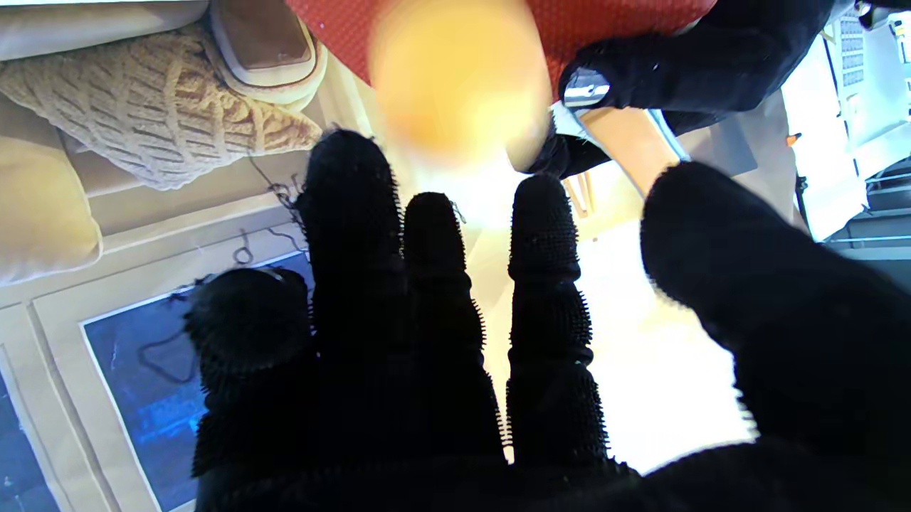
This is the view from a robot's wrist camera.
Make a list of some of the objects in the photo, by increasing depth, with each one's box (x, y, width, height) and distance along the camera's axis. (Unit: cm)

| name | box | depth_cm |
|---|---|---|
| yellow cushion | [0, 95, 102, 191] | 36.7 |
| beige knitted pillow | [0, 24, 322, 166] | 41.1 |

